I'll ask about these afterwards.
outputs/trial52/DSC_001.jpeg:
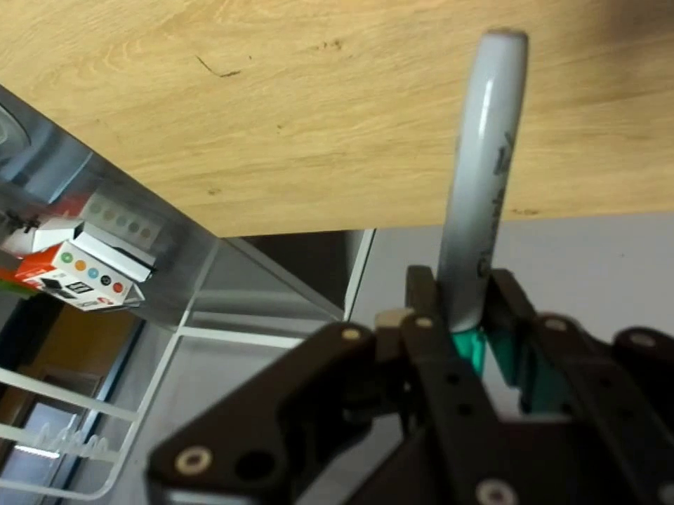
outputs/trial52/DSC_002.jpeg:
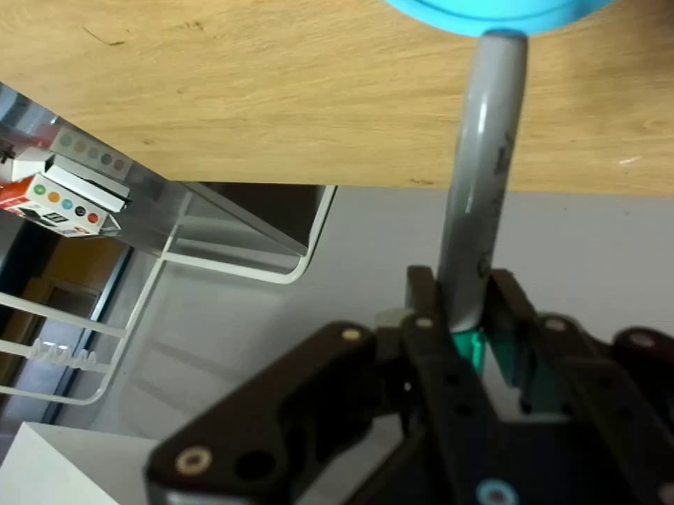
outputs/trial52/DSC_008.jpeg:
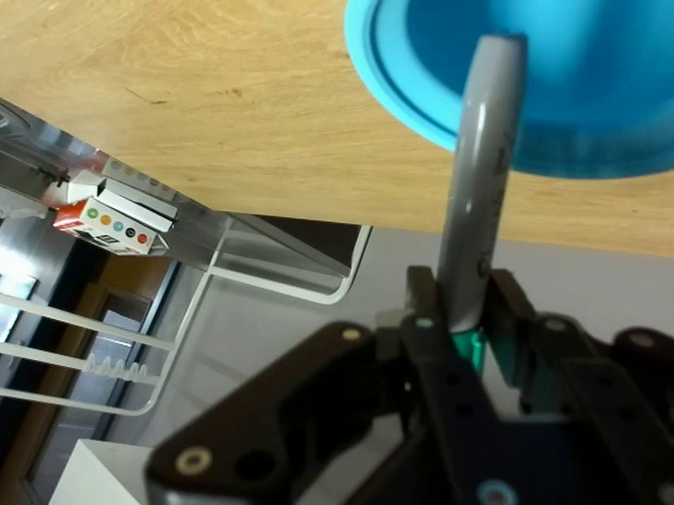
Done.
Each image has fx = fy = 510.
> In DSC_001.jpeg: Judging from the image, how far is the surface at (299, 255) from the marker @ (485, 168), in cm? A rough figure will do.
About 89 centimeters, straight-line.
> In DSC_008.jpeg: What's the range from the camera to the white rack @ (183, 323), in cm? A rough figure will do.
146 centimeters from the camera.
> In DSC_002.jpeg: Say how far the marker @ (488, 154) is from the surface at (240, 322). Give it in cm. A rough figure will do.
That's roughly 110 centimeters.
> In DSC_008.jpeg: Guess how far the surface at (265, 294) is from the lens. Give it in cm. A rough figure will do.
About 130 centimeters from the camera.
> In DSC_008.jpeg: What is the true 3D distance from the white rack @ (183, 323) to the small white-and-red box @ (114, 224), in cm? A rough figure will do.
Somewhere around 42 centimeters.
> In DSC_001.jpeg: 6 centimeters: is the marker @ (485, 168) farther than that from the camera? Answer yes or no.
Yes
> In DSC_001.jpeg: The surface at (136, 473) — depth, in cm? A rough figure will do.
It's 125 centimeters away.
